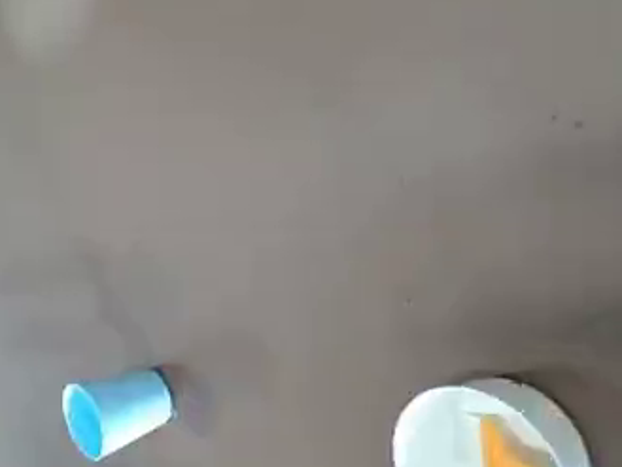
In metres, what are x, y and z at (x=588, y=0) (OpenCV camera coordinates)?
(0.132, -0.109, 0.361)

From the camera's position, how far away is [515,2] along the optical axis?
0.387 metres

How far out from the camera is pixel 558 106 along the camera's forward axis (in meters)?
0.381

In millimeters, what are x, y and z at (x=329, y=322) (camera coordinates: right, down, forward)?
(14, 66, 534)

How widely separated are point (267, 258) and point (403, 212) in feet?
0.458

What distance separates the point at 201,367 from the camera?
66.4cm

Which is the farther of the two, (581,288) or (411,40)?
(411,40)

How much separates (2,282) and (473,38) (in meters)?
0.744

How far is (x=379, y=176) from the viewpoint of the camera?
18.61 inches

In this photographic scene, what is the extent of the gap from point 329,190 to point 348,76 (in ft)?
0.251

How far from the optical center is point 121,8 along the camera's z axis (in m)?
0.623

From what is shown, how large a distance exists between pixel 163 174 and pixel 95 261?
6.81 inches

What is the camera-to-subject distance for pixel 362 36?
0.459 meters

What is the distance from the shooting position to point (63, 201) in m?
0.774

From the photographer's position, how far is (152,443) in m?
0.767

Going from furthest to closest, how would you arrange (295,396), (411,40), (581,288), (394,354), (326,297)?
(295,396), (326,297), (394,354), (411,40), (581,288)

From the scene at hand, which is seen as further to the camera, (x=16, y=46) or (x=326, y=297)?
(x=16, y=46)

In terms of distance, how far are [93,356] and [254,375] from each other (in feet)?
0.926

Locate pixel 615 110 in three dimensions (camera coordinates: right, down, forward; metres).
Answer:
(0.147, -0.059, 0.362)

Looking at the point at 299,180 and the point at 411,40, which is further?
the point at 299,180

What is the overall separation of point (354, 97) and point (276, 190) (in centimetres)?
10.2

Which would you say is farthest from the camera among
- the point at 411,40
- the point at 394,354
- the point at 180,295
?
the point at 180,295

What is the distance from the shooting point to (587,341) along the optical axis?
1.299ft
